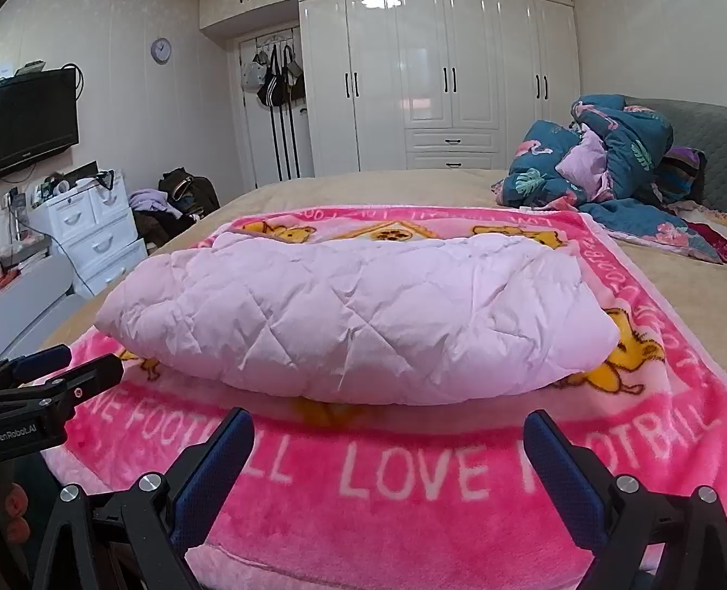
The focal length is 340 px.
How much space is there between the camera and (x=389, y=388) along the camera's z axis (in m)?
0.27

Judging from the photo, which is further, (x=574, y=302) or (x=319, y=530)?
(x=574, y=302)

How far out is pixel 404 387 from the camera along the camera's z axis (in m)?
0.27

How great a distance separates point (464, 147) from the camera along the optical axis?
2578 millimetres

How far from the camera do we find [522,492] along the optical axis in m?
0.20

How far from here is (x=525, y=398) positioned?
287mm

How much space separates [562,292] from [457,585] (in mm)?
249

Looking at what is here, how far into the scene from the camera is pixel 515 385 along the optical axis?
24.5 centimetres

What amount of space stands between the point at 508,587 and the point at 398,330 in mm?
219

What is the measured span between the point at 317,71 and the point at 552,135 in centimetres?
220.0

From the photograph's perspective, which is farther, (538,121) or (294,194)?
(294,194)

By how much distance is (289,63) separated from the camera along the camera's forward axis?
9.273 feet

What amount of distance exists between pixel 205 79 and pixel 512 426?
142.57 inches

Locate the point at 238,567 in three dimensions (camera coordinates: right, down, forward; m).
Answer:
(-0.100, 0.201, 0.175)

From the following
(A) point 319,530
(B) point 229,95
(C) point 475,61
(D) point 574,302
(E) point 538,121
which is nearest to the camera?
(A) point 319,530

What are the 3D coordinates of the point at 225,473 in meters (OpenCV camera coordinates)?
(-0.045, 0.055, 0.087)

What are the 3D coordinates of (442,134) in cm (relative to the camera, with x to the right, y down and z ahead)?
(64.3, -137.8, 254.8)

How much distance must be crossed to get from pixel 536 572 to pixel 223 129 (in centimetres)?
380.7

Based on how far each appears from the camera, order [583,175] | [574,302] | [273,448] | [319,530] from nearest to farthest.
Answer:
[319,530]
[574,302]
[273,448]
[583,175]

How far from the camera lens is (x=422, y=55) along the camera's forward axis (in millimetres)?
2217

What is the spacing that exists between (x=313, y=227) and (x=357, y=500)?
73.4 cm

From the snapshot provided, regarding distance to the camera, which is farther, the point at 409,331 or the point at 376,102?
the point at 376,102

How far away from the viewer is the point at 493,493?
20.9 cm
